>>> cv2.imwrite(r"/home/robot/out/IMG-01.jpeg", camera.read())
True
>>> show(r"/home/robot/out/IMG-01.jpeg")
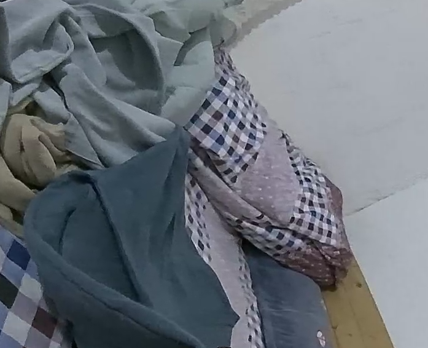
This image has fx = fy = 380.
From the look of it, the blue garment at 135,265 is 45.3 cm from the camera.
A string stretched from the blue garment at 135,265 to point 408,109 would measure 153.9 cm.
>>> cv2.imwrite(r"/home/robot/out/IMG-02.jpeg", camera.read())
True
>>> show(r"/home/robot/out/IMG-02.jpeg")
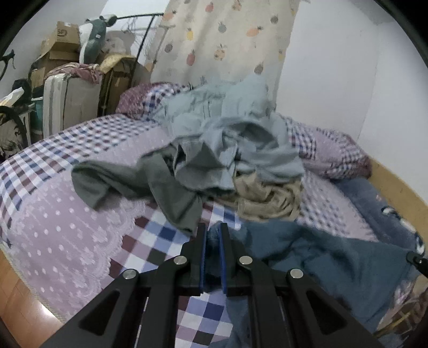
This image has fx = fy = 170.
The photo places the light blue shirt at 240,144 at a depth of 46.6 cm.
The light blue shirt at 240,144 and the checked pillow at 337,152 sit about 87.5 cm from each other.
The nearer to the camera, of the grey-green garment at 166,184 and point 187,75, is the grey-green garment at 166,184.
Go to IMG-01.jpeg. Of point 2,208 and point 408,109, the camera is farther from point 408,109.
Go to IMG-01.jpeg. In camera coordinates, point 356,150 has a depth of 165.0 cm.
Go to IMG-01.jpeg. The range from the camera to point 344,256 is 133.9 cm.
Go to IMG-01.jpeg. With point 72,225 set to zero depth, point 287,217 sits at 79.1 cm.
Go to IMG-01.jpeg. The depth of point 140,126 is 48.4 cm.
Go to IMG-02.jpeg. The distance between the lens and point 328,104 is 108.4 cm.
